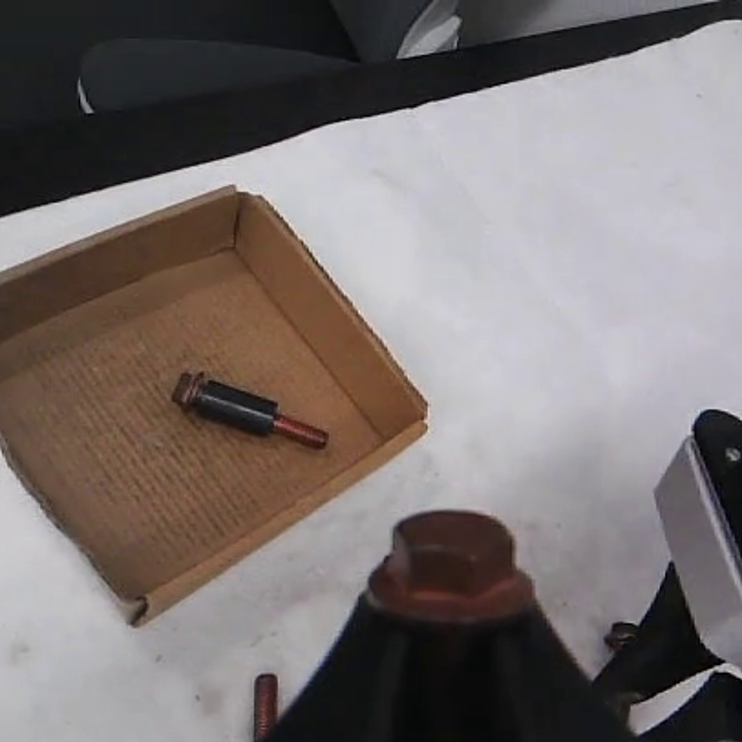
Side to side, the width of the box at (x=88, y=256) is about 17 cm.
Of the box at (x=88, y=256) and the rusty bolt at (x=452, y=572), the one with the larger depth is the box.
